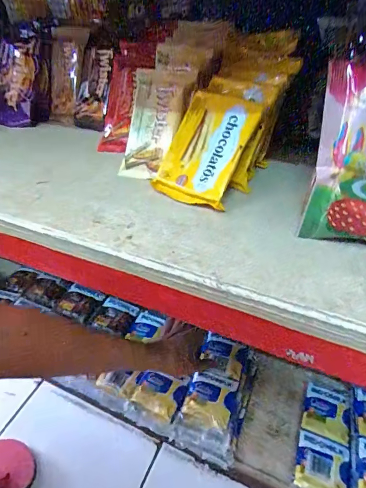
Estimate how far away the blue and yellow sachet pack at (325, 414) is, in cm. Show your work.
Endpoints: (309, 382), (347, 445)
Physical size ≈ 12.6 cm
Size in the image = √((347 − 309)² + (445 − 382)²) = 74 px
Focal length ≈ 340 px
Distance = focal length × physical size ÷ size in the image = 340 × 12.6 ÷ 74 = 57.9 cm
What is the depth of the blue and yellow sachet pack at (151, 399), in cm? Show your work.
Endpoints: (132, 375), (182, 403)
Physical size ≈ 10.0 cm
Size in the image = √((182 − 132)² + (403 − 375)²) = 57 px
Distance = focal length × physical size ÷ size in the image = 340 × 10.0 ÷ 57 = 59.6 cm
